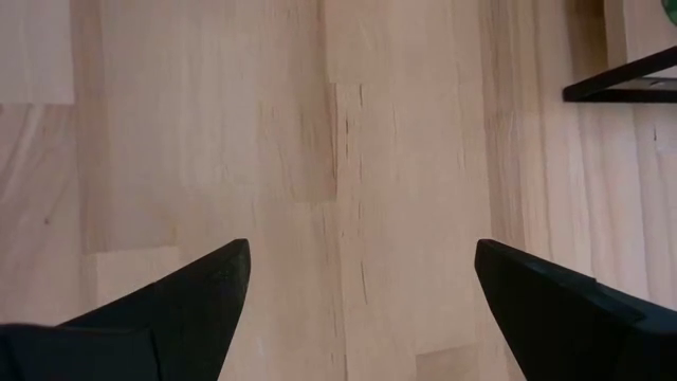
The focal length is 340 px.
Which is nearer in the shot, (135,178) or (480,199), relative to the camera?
(135,178)

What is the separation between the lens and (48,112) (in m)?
0.17

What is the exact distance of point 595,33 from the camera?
0.27m

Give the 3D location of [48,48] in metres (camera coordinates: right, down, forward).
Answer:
(-0.150, -0.075, 0.176)

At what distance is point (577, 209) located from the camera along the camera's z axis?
0.857 ft

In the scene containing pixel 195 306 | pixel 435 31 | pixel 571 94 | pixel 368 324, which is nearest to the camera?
pixel 195 306

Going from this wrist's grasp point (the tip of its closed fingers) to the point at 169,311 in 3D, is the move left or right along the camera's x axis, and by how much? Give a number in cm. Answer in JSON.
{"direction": "left", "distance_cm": 4.2}

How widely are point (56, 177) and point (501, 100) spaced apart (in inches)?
11.05

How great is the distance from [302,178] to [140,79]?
4.10 inches

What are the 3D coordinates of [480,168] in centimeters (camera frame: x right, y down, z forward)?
(10.1, -1.7, 24.0)

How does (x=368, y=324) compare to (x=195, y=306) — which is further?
(x=368, y=324)

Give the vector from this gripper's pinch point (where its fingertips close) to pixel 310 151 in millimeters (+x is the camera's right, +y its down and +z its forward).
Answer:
(-27, -44, 100)

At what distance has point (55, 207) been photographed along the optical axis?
174 mm

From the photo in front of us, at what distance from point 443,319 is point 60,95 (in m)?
0.26

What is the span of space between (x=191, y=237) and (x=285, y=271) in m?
0.06

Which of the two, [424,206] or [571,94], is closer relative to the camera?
[424,206]

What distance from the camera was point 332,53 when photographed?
0.22m

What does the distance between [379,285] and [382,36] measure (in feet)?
0.53

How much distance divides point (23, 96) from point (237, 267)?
0.555 feet

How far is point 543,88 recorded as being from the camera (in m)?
0.26

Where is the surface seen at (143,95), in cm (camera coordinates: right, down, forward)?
(-10.7, -5.3, 18.7)

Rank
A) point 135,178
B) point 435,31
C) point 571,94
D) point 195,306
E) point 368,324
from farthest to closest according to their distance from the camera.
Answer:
point 571,94
point 435,31
point 368,324
point 135,178
point 195,306

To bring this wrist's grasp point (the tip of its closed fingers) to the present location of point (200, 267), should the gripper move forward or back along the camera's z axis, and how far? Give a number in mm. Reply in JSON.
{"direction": "back", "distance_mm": 27}

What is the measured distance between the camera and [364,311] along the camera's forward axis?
214mm

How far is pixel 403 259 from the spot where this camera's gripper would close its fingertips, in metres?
0.12

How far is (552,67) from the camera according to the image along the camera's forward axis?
0.26 meters

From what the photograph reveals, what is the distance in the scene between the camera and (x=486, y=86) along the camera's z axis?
0.801 feet
